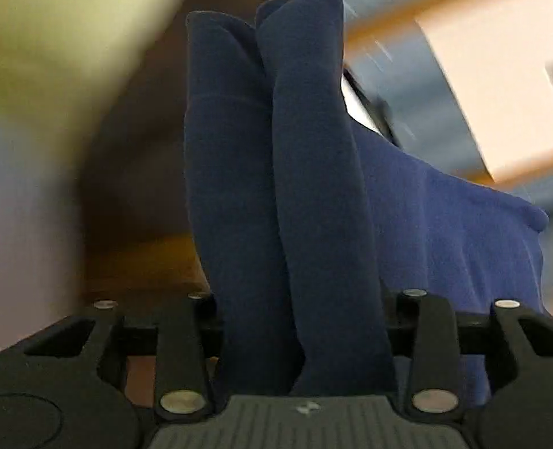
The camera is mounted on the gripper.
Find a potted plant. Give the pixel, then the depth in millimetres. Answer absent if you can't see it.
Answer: absent
